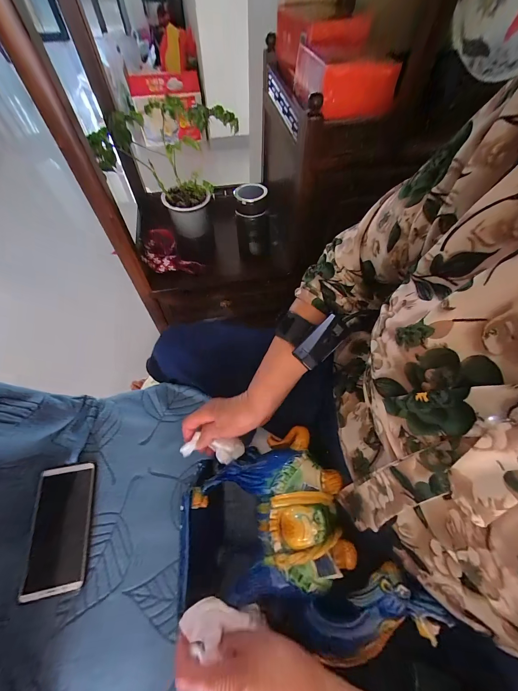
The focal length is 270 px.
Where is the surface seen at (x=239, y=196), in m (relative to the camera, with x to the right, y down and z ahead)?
(-0.043, -0.324, 0.594)

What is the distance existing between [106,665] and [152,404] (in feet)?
1.040

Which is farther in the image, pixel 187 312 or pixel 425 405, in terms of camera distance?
pixel 187 312

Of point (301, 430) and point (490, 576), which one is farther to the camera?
point (301, 430)

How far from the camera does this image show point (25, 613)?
32.9 centimetres

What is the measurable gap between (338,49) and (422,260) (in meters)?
0.533

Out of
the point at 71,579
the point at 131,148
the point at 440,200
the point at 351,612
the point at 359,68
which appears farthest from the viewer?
the point at 131,148

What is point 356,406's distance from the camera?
307mm

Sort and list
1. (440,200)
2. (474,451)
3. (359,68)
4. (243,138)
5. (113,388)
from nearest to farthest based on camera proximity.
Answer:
(474,451) → (440,200) → (359,68) → (113,388) → (243,138)

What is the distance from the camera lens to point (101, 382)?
0.884m

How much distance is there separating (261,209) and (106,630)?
2.423 feet

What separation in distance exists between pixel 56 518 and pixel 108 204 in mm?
485

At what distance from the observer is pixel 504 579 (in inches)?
5.97

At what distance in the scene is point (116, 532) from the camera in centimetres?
38.6

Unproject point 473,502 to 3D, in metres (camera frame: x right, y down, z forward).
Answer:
(0.128, 0.094, 0.163)

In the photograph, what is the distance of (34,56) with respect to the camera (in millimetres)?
305

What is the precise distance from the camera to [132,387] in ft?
3.019

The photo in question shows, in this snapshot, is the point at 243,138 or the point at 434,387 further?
the point at 243,138

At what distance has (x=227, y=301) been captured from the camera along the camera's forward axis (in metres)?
0.715

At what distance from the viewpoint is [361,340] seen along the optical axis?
365mm

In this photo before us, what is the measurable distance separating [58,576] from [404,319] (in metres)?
0.513

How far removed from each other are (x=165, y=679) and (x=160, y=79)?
241.6 cm

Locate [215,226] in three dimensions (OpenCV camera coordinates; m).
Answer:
(-0.110, -0.303, 0.691)
